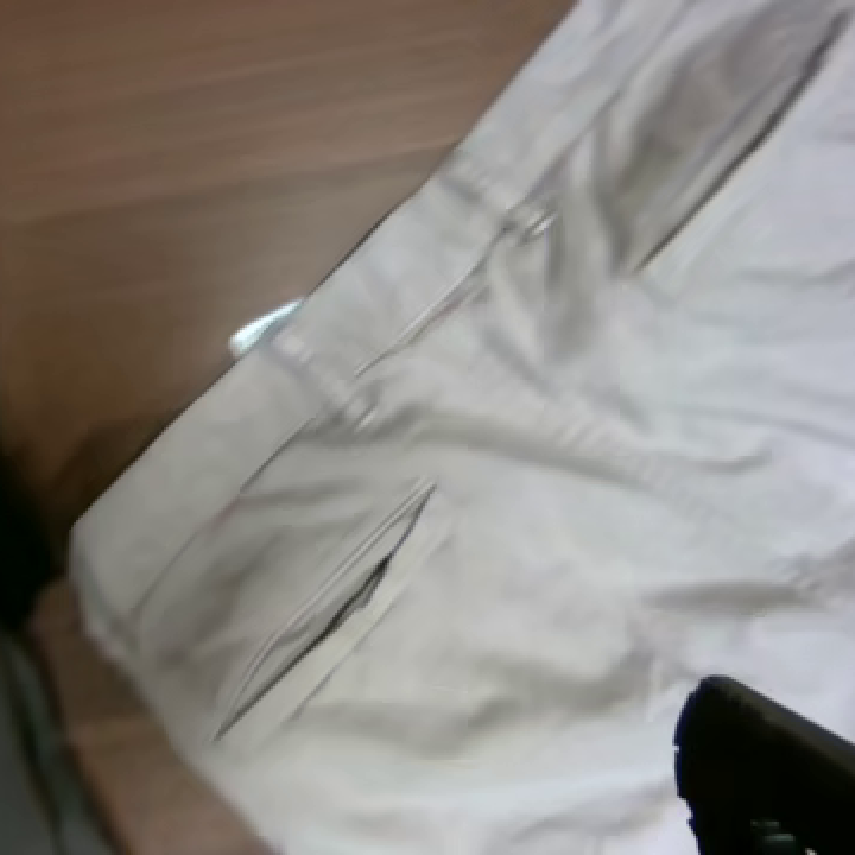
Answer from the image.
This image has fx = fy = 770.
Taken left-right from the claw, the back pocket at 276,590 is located 0.7 in to the left.
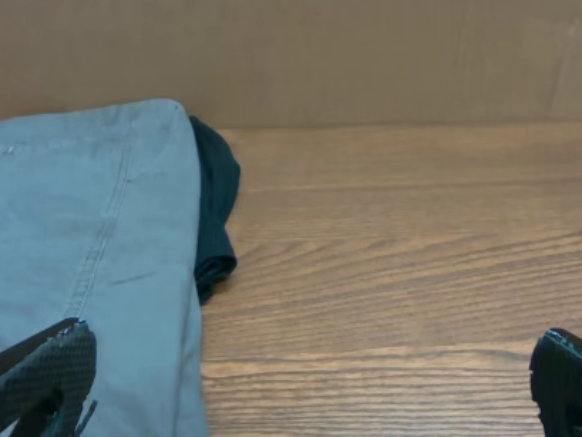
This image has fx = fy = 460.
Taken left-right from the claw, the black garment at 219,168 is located 3.9 in to the left.
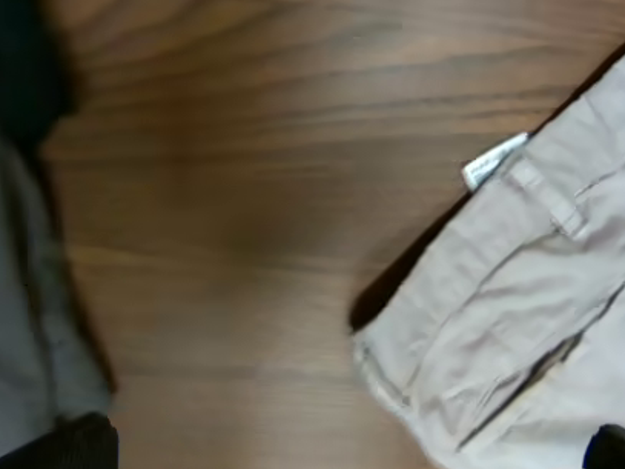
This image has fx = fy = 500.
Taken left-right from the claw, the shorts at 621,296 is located 6.3 in to the right.
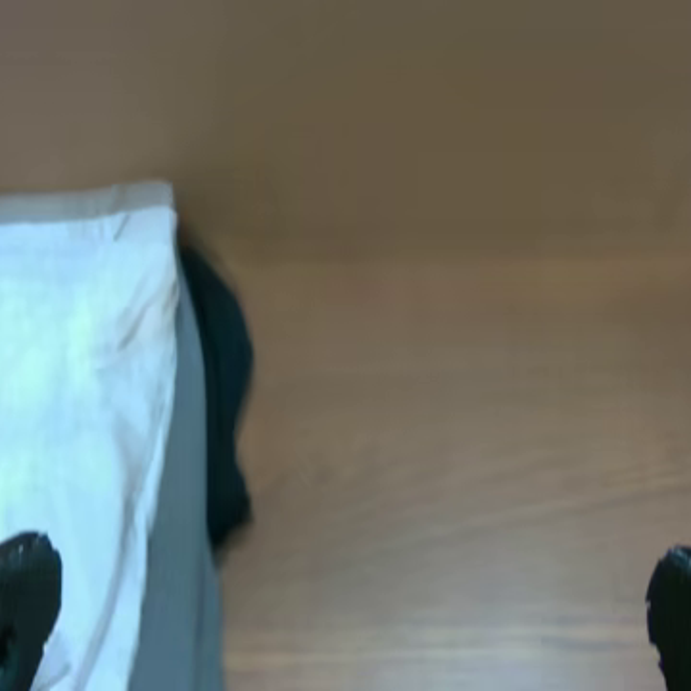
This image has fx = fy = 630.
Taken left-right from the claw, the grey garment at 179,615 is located 3.8 in to the left.
